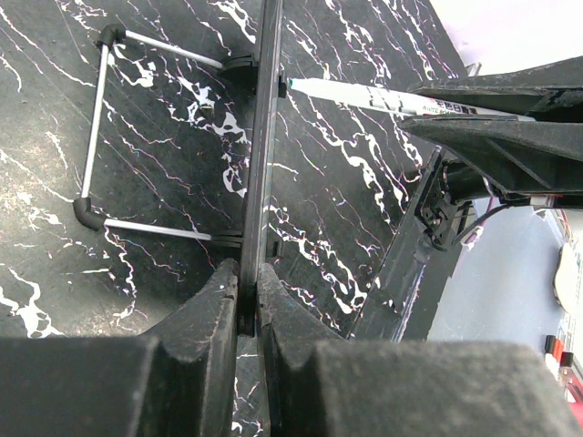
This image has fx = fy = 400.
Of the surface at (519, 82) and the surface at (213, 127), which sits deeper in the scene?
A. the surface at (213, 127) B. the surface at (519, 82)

A

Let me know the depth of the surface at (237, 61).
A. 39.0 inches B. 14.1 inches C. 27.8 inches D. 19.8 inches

B

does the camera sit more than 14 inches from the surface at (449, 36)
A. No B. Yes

B

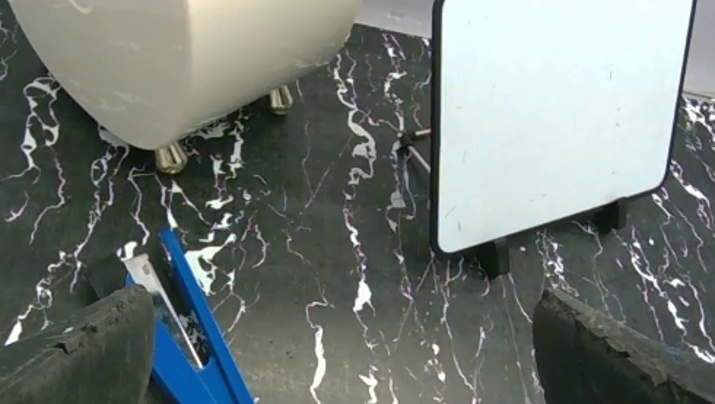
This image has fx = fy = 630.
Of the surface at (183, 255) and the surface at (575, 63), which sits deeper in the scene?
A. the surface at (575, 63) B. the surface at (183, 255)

A

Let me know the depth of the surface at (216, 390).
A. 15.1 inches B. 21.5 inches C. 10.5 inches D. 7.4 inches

A

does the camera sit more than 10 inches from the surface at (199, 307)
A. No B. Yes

B

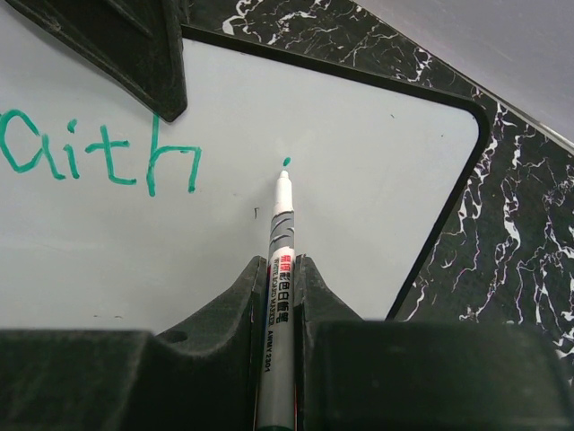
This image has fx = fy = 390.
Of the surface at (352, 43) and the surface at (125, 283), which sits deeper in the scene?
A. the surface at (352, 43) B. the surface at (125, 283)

A

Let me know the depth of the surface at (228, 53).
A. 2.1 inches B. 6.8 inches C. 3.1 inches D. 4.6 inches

B

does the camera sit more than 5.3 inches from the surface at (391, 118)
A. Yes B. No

A

